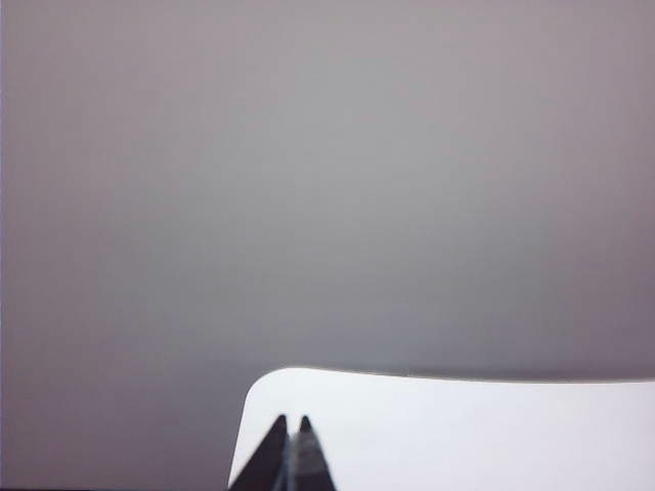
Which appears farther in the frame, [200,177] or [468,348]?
[468,348]

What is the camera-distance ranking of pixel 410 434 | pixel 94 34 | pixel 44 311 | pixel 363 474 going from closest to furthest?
pixel 363 474, pixel 410 434, pixel 94 34, pixel 44 311

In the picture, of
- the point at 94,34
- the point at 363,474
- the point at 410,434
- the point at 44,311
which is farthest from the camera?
the point at 44,311

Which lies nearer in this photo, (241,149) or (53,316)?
(241,149)

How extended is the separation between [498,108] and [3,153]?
2.521ft

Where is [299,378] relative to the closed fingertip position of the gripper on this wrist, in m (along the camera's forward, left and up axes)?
(0.399, 0.030, -0.103)

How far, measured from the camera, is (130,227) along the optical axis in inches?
30.69

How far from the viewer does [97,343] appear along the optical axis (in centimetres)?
87.0

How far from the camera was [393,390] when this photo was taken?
481mm

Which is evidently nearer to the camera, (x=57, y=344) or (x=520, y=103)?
(x=520, y=103)

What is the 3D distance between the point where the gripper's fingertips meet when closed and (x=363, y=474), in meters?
0.332

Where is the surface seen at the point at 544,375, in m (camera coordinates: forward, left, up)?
(0.912, -0.407, -0.252)

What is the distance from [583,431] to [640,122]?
0.513 meters

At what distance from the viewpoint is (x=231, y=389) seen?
922mm

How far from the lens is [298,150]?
0.735m

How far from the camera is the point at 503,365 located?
0.903 m

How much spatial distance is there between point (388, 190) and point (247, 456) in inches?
18.83

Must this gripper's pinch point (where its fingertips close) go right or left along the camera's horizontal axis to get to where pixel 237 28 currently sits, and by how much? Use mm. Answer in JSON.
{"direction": "left", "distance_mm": 132}

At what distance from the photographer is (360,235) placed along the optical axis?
0.790 meters

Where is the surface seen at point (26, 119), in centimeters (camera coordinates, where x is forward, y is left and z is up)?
(71.0, 47.2, 19.5)

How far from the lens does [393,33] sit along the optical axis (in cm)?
67.0

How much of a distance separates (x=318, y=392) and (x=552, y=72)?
56.5 cm

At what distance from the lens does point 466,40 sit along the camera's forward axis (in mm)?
671

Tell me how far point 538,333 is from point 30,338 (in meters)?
0.944

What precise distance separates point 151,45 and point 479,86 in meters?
0.484

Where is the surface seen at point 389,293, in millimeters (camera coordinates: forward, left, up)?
(837, -96, -84)

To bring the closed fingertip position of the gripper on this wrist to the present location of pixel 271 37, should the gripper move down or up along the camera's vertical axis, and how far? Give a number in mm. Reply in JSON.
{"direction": "up", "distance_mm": 341}
